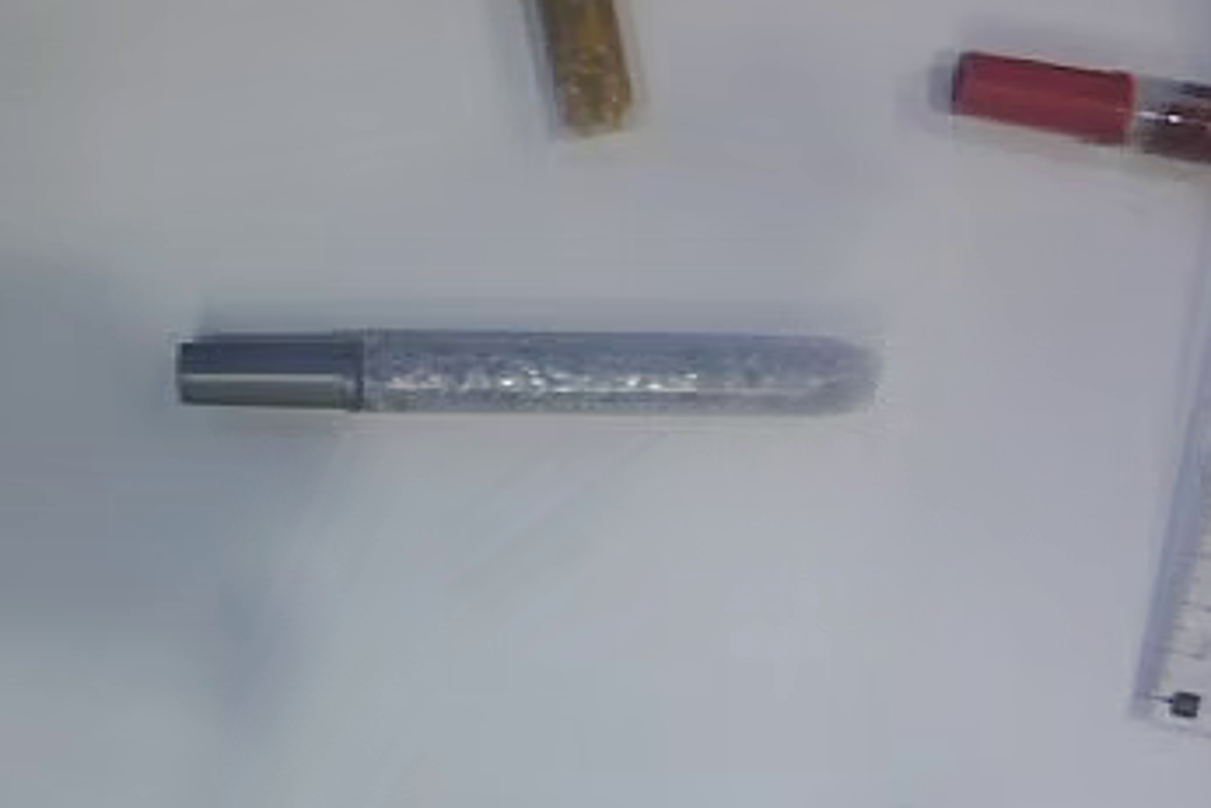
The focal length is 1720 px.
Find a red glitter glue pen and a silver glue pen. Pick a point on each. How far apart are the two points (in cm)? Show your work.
Red glitter glue pen: pixel (1170, 117), depth ≈ 32.5 cm
Silver glue pen: pixel (323, 369), depth ≈ 31.5 cm
Gap in the image plane ≈ 16.5 cm
Depth gap = 32.5 - 31.5 = 1.0 cm
Straight-line distance = √(gap in the image plane² + depth gap²) = √(16.5² + 1.0²) = 16.5 cm
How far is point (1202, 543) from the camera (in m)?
0.342
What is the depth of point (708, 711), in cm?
33.6
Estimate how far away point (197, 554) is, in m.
0.325
